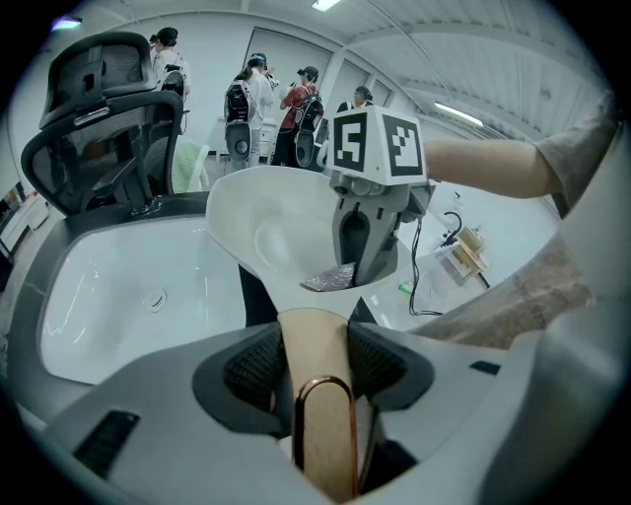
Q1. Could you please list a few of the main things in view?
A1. Office chair, white basin, white scoop-like container, gripper, people

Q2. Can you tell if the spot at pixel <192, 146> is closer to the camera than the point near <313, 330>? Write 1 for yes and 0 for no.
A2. 0

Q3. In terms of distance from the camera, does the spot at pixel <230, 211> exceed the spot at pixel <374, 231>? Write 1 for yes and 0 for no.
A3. 1

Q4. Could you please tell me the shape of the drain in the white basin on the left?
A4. The drain is round.

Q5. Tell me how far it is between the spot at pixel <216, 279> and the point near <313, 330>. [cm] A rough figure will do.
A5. 18cm

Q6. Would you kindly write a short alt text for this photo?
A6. A fisheye view of a bright indoor room with a gripper working over a white container while people stand in the background.

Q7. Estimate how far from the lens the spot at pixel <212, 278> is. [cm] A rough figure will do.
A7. 20cm

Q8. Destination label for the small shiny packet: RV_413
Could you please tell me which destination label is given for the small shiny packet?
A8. The destination label for the small shiny packet is RV_413.

